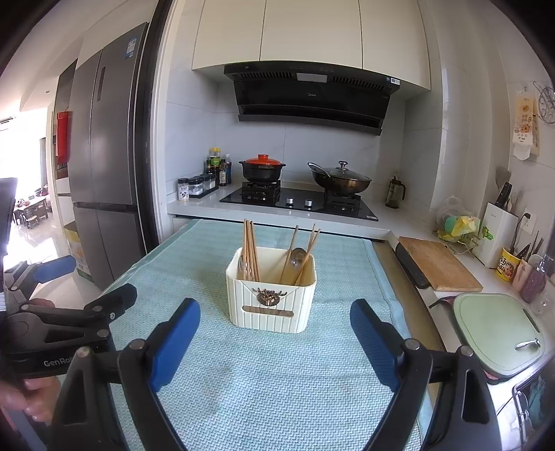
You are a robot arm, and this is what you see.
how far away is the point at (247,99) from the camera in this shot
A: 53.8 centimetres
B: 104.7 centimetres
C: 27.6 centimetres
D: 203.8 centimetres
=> B: 104.7 centimetres
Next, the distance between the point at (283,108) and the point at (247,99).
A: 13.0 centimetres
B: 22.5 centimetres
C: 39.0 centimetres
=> B: 22.5 centimetres
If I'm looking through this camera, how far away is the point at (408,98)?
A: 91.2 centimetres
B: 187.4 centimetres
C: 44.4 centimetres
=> A: 91.2 centimetres
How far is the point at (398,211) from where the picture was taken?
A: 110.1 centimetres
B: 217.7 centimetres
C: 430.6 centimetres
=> A: 110.1 centimetres
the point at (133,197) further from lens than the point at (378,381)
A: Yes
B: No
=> A: Yes
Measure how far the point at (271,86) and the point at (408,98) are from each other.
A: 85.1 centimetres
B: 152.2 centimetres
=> A: 85.1 centimetres
